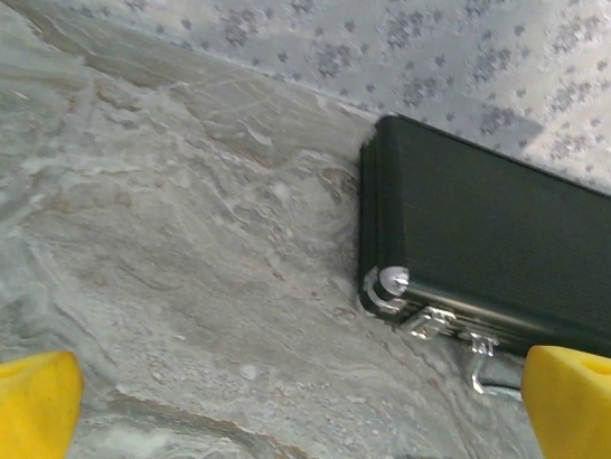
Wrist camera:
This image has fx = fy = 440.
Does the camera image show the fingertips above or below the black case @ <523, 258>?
below

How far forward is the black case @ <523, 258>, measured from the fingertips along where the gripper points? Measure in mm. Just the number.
254

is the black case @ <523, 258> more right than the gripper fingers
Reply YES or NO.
YES

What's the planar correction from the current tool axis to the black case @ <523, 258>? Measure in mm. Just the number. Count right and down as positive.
[194, 128]

